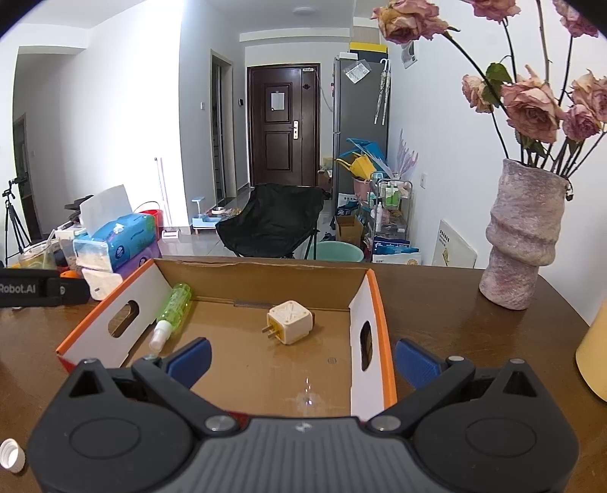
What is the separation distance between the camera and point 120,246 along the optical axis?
37.6 centimetres

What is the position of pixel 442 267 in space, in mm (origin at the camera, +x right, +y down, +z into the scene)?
(278, -12, 524)

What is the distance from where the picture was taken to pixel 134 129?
2182mm

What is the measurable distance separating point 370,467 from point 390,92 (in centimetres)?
300.0

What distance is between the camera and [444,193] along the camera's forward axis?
4.252ft

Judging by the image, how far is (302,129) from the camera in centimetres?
411.0

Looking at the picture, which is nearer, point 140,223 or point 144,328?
point 144,328

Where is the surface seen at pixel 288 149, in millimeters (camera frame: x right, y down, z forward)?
(-261, -2025, 4279)

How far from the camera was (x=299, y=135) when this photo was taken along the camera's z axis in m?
4.159

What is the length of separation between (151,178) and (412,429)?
3.022 meters

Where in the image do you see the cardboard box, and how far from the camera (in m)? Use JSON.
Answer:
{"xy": [373, 299], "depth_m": 0.310}

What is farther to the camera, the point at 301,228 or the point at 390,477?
the point at 301,228

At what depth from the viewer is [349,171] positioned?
2.635 metres

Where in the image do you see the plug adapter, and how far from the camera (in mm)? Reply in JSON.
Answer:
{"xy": [290, 322], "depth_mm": 327}

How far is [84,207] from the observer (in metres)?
0.331

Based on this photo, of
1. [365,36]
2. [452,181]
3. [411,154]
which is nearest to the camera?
[452,181]

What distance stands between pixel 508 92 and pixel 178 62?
282.2 cm

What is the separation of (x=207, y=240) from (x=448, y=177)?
2.153m

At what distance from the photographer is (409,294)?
0.441 m
